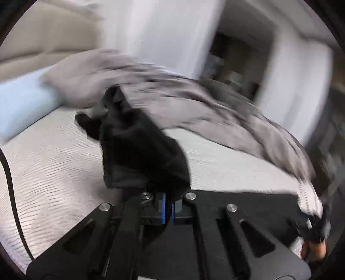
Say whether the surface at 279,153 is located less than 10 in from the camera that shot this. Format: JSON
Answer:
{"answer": false}
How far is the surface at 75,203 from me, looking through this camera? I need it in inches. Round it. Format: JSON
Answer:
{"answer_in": 8}
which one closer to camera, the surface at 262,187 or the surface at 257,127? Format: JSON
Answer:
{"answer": "surface at 262,187"}
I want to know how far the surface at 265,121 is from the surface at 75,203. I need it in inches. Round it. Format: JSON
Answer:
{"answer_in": 39}
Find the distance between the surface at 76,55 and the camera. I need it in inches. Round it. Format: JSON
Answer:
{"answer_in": 23}
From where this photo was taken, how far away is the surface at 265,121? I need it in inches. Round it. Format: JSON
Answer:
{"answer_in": 27}
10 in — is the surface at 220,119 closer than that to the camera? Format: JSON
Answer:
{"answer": false}
